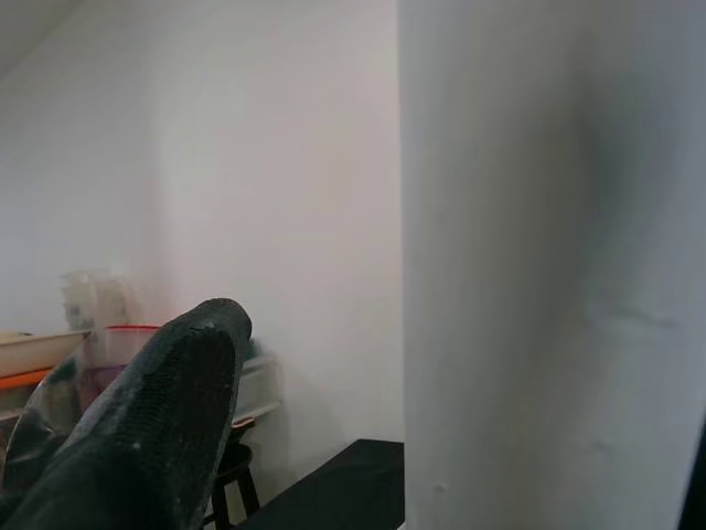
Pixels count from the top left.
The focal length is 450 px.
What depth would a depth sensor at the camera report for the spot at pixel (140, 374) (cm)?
6.6 cm

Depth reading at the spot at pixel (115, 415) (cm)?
6.1 cm

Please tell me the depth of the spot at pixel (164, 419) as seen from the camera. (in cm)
6.3 cm

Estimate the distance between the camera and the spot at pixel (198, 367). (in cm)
7.1 cm

